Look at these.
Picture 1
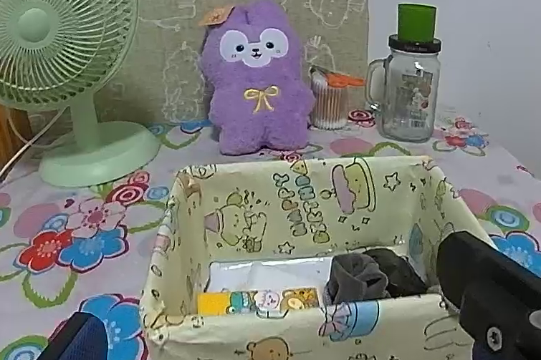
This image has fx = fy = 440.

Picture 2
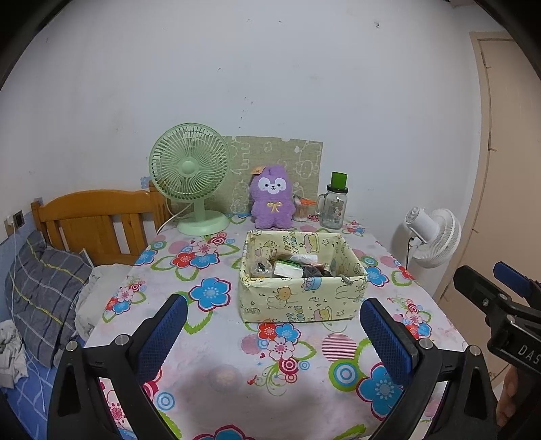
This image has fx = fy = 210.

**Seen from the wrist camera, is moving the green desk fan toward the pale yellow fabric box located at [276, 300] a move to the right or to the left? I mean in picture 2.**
Right.

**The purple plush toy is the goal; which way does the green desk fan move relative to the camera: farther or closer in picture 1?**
Farther.

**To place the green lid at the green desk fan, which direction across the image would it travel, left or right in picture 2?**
Left.

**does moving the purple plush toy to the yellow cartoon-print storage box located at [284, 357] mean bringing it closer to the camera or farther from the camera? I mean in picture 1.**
Closer.

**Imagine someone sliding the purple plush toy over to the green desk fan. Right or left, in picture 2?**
Left.

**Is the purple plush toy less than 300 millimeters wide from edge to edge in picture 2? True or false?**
True.

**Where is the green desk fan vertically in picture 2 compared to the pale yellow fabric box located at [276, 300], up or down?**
Up.

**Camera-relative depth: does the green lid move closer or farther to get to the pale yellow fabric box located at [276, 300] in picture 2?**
Closer.

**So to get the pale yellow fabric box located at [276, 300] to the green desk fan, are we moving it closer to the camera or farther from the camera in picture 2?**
Farther.

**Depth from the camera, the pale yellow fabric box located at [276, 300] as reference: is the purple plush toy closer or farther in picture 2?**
Farther.

